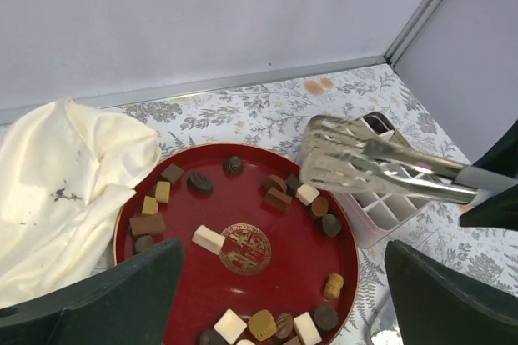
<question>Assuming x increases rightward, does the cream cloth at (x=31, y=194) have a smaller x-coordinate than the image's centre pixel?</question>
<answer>Yes.</answer>
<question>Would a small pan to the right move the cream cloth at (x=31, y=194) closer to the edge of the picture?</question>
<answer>Yes.</answer>
